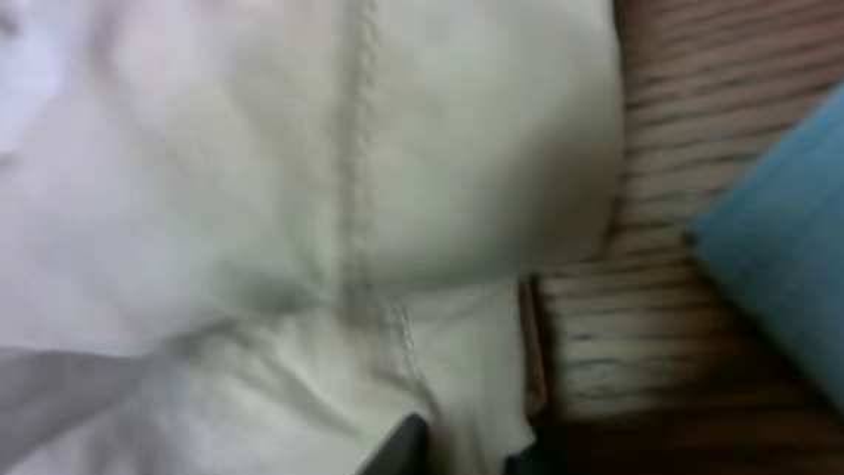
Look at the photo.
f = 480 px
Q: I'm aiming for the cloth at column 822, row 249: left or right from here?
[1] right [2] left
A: [1] right
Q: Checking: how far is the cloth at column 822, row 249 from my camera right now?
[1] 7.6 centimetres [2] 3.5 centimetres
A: [1] 7.6 centimetres
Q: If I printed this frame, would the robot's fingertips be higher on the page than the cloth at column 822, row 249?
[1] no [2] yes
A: [1] no
